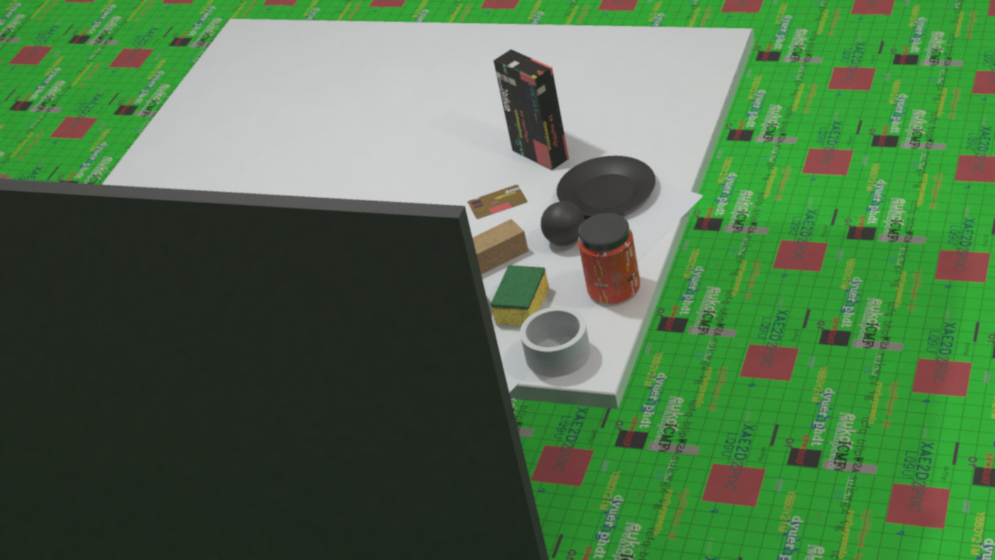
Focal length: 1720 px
Is the spot at (891, 474) more in the foreground than the sponge at (519, 294)? (Y/N) N.
Which is nearer in depth, the card at (497, 201) or the spot at (190, 83)? The card at (497, 201).
What's the distance to the spot at (519, 93) from the camera position in m? A rough figure will do. 2.7 meters.
Please estimate how far the sponge at (519, 294) lies from the card at (497, 201). Answer in m. A rough figure will do. 0.3 meters.
How much more remote from the camera is the spot at (686, 88) than the spot at (622, 252) in m? A rough figure will do. 0.4 meters.
please estimate depth for the plate at (607, 185)
Answer in m. A rough figure will do. 2.7 meters.
